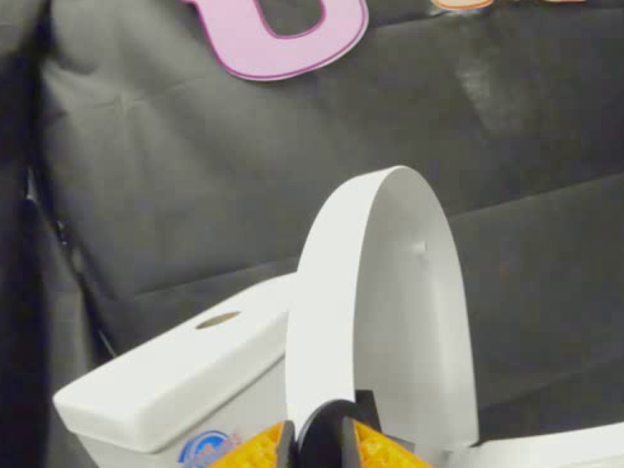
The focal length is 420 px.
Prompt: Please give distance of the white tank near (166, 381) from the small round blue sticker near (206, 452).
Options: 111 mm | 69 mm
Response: 69 mm

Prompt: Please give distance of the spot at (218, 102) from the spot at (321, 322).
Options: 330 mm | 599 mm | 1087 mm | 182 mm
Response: 599 mm

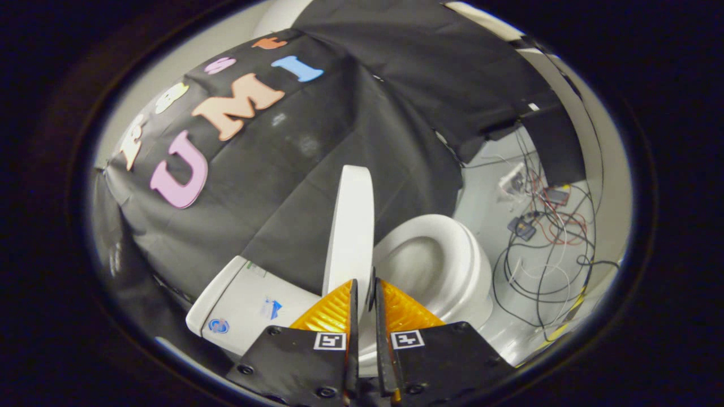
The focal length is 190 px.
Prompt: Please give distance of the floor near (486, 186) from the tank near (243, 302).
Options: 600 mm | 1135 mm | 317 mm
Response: 1135 mm

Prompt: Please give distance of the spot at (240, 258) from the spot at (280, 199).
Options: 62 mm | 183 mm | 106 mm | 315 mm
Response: 315 mm

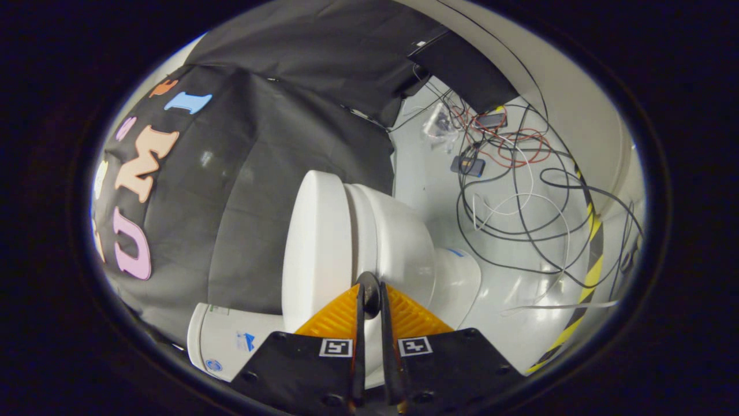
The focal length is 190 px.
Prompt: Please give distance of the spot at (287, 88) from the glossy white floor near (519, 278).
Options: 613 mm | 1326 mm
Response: 1326 mm

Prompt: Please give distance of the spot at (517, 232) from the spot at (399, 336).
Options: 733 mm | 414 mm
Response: 414 mm

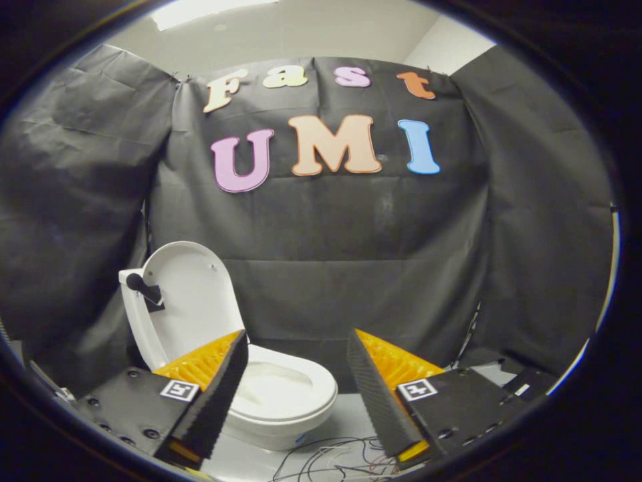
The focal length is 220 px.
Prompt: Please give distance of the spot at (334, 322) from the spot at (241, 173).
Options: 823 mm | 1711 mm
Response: 823 mm

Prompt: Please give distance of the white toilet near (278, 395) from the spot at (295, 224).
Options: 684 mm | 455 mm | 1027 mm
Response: 684 mm

